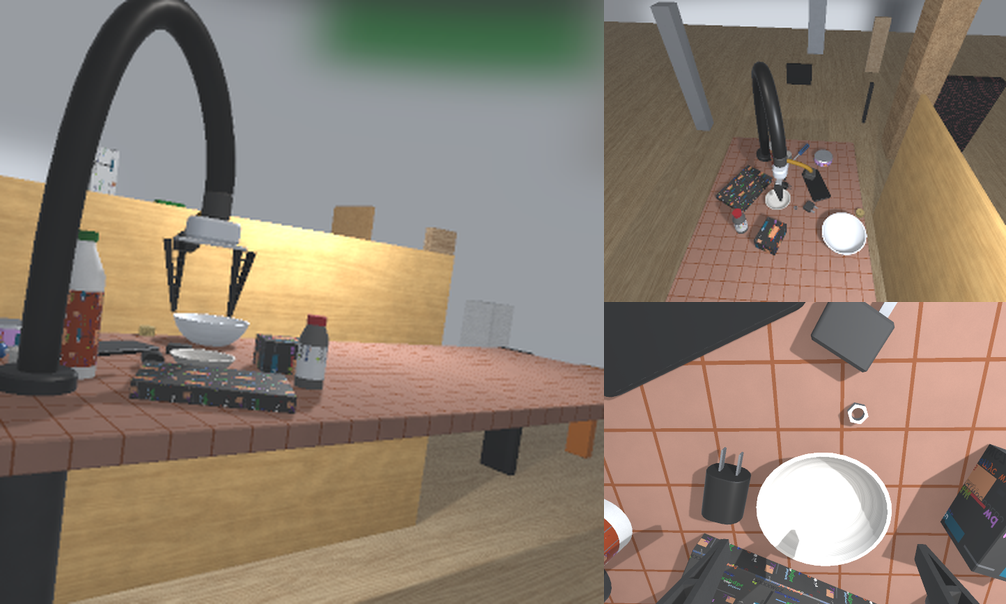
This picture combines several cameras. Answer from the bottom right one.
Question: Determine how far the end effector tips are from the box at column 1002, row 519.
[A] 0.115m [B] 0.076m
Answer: A

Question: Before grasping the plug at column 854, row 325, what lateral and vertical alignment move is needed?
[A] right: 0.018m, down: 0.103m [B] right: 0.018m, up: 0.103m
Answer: B

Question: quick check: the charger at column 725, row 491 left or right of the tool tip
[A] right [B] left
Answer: B

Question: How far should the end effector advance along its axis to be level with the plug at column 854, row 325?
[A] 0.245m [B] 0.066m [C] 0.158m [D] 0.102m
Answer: B

